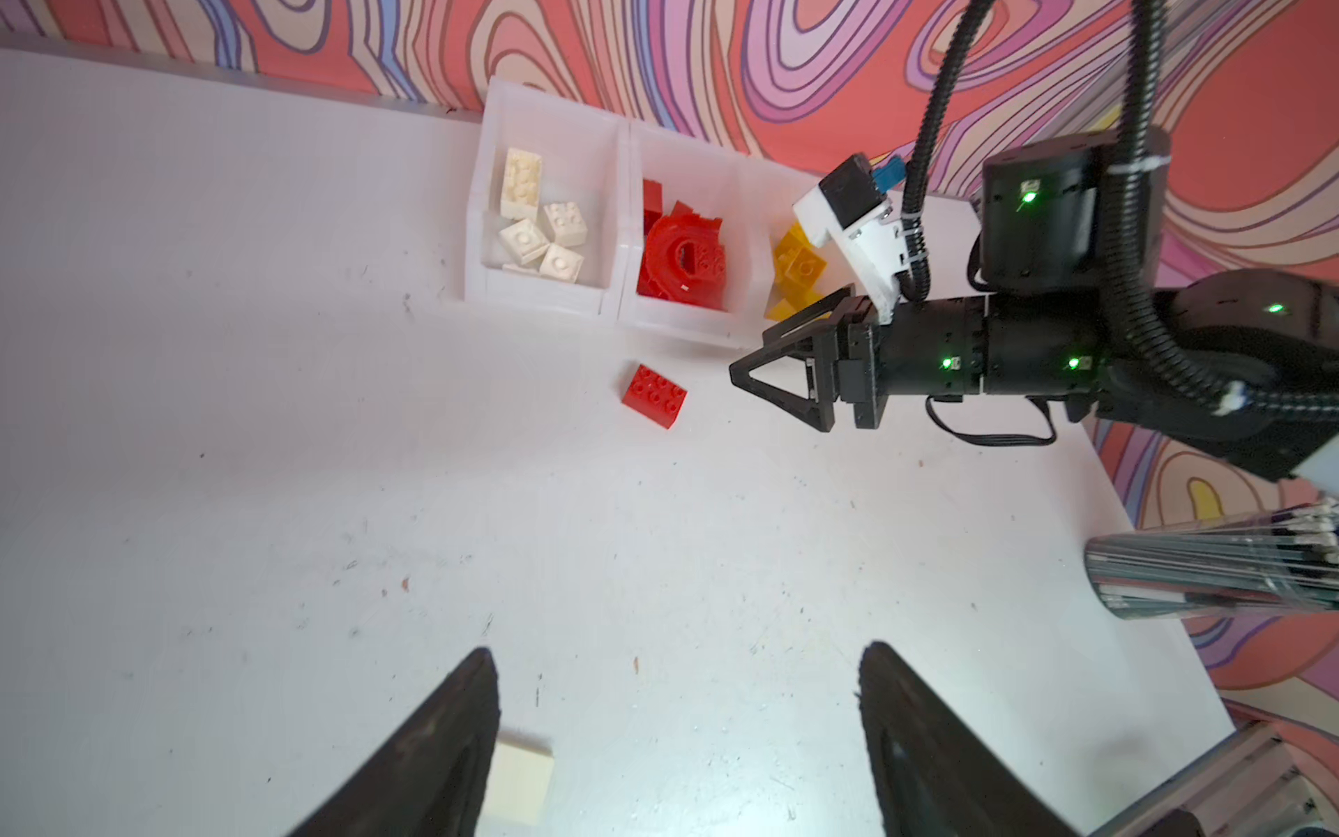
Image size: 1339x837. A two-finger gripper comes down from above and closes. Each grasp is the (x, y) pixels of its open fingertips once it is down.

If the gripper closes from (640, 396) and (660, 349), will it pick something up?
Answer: No

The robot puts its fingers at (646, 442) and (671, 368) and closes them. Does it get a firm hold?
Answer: Yes

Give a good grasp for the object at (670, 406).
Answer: [[624, 429], [669, 367]]

